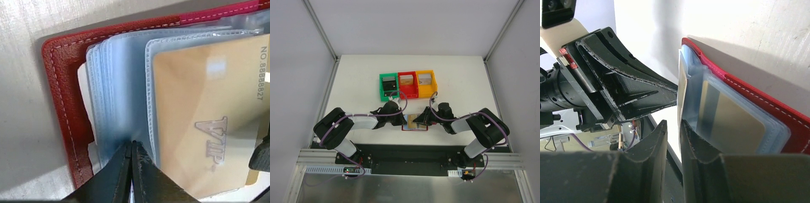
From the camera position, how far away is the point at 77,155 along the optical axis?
0.133m

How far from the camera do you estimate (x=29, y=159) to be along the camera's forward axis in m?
0.123

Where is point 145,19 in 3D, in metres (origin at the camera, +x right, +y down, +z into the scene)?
(0.005, -0.036, 0.136)

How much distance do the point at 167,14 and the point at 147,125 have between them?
52 mm

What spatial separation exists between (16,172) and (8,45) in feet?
0.165

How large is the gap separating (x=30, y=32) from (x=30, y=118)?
0.107 feet

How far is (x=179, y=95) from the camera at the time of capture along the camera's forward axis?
123 mm

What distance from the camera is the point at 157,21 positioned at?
4.88 inches

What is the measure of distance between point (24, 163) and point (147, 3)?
0.280ft

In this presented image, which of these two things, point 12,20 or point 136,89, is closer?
point 12,20

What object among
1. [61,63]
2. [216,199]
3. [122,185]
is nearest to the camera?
[122,185]

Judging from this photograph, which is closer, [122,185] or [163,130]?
[122,185]

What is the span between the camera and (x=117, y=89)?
123mm

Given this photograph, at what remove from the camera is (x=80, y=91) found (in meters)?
0.123

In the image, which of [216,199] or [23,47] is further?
[216,199]

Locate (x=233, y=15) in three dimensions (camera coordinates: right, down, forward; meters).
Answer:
(0.042, -0.036, 0.131)

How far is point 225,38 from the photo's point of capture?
0.122 m

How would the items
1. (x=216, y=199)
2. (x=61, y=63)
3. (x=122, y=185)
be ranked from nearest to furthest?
(x=122, y=185) < (x=61, y=63) < (x=216, y=199)

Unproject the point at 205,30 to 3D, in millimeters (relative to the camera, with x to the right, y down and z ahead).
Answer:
(29, -28, 124)

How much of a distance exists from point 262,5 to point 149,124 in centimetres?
7.2

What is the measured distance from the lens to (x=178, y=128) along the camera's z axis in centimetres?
12.9

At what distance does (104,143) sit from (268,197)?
0.205 m

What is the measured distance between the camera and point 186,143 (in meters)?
0.133
